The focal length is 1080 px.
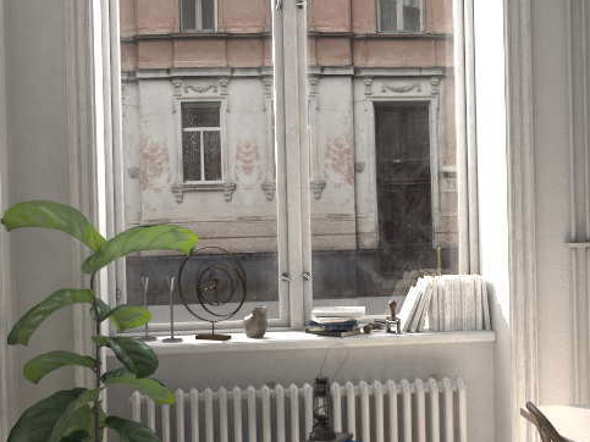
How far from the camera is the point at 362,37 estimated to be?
5200 mm

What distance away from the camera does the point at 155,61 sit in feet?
16.7

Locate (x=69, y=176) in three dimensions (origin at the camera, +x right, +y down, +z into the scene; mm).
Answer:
(-960, -190, 4581)

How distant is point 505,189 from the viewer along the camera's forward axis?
4.83 m

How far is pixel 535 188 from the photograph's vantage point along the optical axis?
481 centimetres

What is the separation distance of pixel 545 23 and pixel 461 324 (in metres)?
1.43

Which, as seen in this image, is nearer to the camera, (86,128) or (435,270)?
(86,128)

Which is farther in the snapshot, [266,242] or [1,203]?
[266,242]

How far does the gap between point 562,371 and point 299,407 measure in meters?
1.19

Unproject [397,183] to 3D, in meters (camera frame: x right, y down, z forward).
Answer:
(0.50, -0.18, 5.26)

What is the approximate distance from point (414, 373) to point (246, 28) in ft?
5.92

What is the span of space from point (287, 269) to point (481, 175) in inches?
40.5

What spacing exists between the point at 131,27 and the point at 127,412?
1785 millimetres

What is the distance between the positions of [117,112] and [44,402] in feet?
5.17

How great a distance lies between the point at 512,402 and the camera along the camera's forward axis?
4849 mm

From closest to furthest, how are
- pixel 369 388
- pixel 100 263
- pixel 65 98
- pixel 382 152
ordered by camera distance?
pixel 100 263 < pixel 65 98 < pixel 369 388 < pixel 382 152

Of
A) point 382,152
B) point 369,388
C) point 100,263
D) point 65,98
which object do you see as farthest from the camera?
point 382,152

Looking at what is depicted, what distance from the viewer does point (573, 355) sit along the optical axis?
487 cm

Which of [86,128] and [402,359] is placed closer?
[86,128]

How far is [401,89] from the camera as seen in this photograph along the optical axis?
5237 millimetres

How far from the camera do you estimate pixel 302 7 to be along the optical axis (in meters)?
5.14

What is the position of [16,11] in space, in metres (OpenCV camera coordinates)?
(-1.18, -0.88, 4.52)

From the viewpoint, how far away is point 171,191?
16.9 feet
